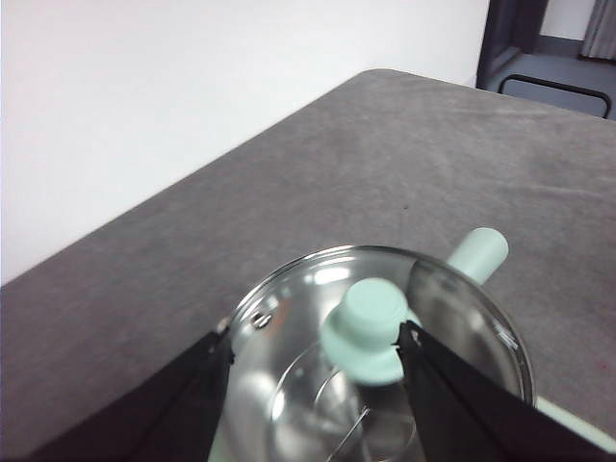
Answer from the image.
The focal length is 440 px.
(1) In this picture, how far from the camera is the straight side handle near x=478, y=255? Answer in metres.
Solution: approx. 0.312 m
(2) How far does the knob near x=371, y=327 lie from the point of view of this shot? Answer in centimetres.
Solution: approx. 19.4 cm
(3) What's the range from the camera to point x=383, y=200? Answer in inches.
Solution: approx. 21.8 in
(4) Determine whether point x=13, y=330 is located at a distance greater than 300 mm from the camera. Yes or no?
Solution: yes
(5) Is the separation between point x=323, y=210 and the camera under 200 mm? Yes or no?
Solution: no
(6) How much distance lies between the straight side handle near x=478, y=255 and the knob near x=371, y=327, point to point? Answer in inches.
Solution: approx. 6.0 in
